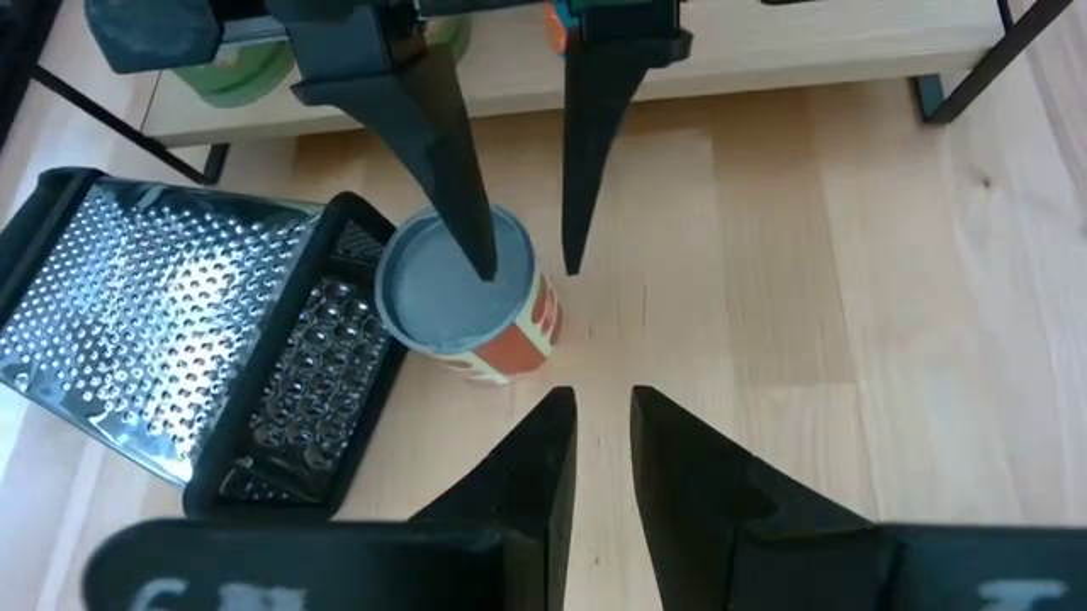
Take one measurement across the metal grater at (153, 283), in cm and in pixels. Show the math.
Physical size ≈ 10.5 cm
Edges: (83, 428), (199, 192)
Apparent size = √((199 - 83)² + (428 - 192)²) = 263 px
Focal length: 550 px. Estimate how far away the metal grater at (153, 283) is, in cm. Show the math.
Distance = focal length · physical size / apparent size = 550 · 10.5 / 263 = 22.0 cm
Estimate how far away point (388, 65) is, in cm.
13.2
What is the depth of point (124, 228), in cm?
24.9
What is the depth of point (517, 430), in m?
0.084
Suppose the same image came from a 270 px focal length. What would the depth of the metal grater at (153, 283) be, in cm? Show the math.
Distance = focal length · physical size / apparent size = 270 · 10.5 / 263 = 10.8 cm
